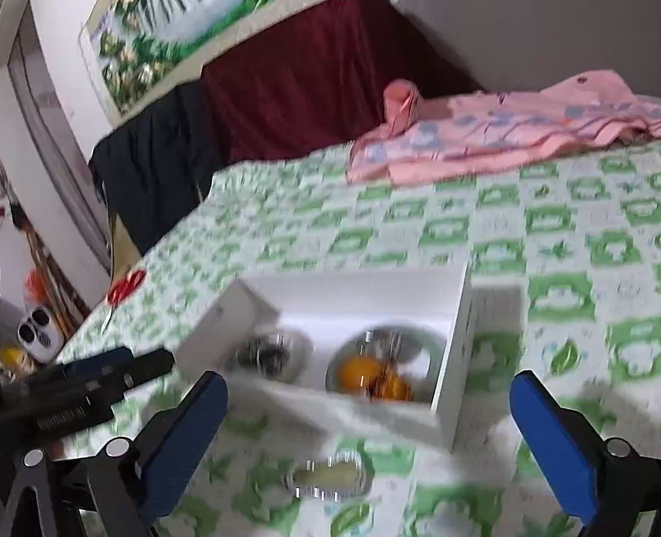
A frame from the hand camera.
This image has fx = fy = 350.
Operator: Is the pink garment located at <512, 135> at less than 20 inches from the camera? Write 1 for yes and 0 for no.
Robot: 1
Operator: Estimate the camera's range to the white jewelry box located at <456, 337>. Answer in inches.
Robot: 5.9 inches
Operator: Pixel <241, 268> vs pixel <455, 285>: how much deeper into the scene is the first (inches)?
Robot: 7.6 inches
Operator: Can you tell me whether the heart-shaped silver brooch located at <328, 479> or pixel <533, 44> is closer to the camera?
Robot: the heart-shaped silver brooch located at <328, 479>
Operator: Depth of pixel <488, 143> from the viewer (inches)?
Robot: 14.8 inches
